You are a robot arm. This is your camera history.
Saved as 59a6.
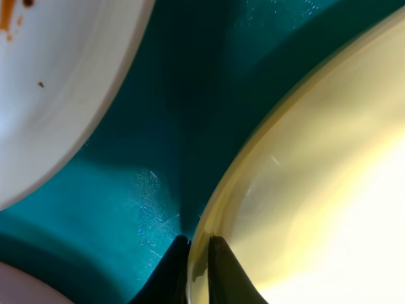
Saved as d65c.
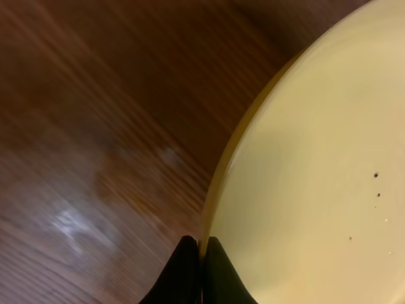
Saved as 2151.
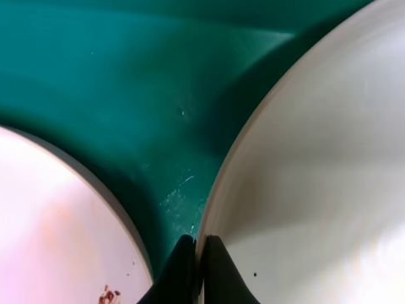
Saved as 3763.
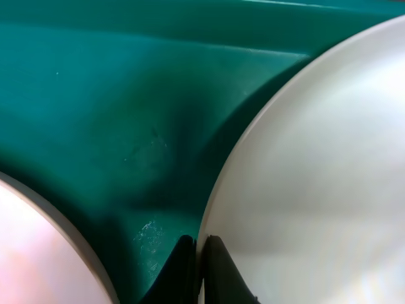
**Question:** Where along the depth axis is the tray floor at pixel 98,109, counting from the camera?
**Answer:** 0.113 m.

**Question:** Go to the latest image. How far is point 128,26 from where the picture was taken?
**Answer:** 0.108 m.

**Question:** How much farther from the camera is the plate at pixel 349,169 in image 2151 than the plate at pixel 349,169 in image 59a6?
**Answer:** 0.023 m.

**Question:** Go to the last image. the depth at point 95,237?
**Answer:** 0.119 m.

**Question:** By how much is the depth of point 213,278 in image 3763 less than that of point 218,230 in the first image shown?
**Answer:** 0.030 m.

